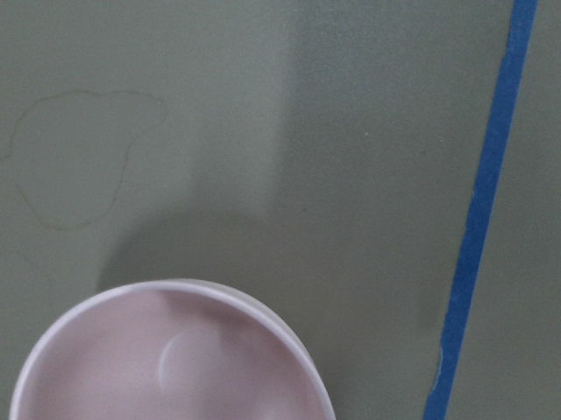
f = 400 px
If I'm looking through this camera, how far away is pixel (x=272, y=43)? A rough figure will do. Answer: It's 19 cm away.
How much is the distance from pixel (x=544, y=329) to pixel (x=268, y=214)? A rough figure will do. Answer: approx 14 cm
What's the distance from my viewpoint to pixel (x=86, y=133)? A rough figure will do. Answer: It's about 20 cm away.
